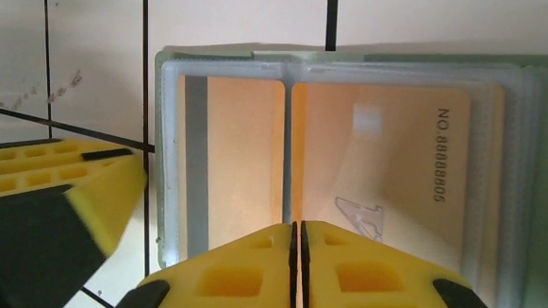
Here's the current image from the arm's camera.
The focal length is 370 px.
What side-to-side motion aligns the claw with the printed number seen at (440, 165), in cm? Round it. Return JSON. Positive means right. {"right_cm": 4}
Would the hand remain short of the printed number seen at (440, 165) following a 4 cm forward move along its axis? Return JSON. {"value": false}
To aim the TCP right at the printed number seen at (440, 165), is that up or down in the image? Return JSON. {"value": "up"}
